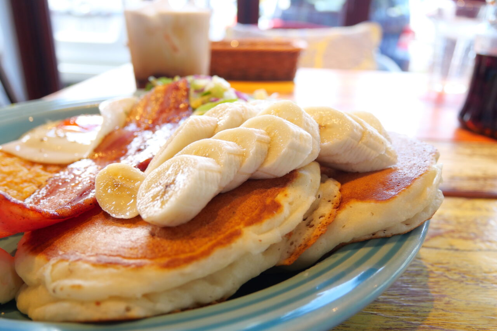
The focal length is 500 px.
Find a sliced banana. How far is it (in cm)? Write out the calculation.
Position in the image: (179, 189)
Endpoints: (140, 214), (218, 164)
Apparent size = √((218 - 140)² + (214 - 164)²) = 93 px
Physical size ≈ 3.9 cm
Depth = focal length · physical size / apparent size = 500 · 3.9 / 93 = 21.0 cm
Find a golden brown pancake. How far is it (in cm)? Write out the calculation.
Position in the image: (159, 254)
Endpoints: (20, 292), (313, 200)
Apparent size = √((313 - 20)² + (292 - 200)²) = 307 px
Physical size ≈ 12.8 cm
Depth = focal length · physical size / apparent size = 500 · 12.8 / 307 = 20.8 cm
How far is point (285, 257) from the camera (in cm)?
22.8
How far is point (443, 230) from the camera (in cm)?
30.7
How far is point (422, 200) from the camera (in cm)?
24.2
